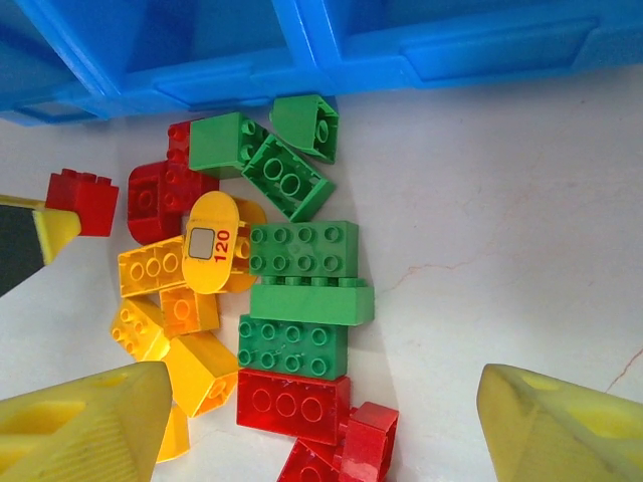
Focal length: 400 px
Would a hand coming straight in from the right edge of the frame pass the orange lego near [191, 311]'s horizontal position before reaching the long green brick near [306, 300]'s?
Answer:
no
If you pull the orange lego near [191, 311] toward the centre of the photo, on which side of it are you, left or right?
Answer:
right
